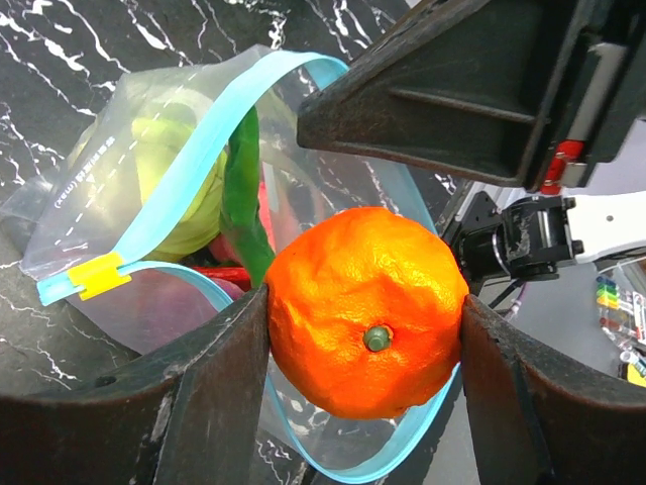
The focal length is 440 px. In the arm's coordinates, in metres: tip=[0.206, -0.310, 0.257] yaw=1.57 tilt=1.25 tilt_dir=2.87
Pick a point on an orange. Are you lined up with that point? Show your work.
Orange: pixel (367, 287)
Where the gripper would land if lowered straight down: (364, 301)
Error right in the image ~ -0.015 m
Error up in the image ~ 0.000 m
Image right, in the arm's axes = (cos(yaw), sin(yaw)) = (cos(1.57), sin(1.57)) = (0.001, 1.000)
Image up, in the arm's axes = (-sin(yaw), cos(yaw)) = (-1.000, 0.001)
Move = error right * image right + error up * image up = -0.015 * (0.001, 1.000) + 0.000 * (-1.000, 0.001) = (0.000, -0.015) m
Goal = tip + move = (0.206, -0.310) + (0.000, -0.015) = (0.206, -0.325) m
Distance to move = sqrt(0.000**2 + (-0.015)**2) = 0.015 m
Lined up (within 0.02 m)? 0.015 < 0.02, so yes
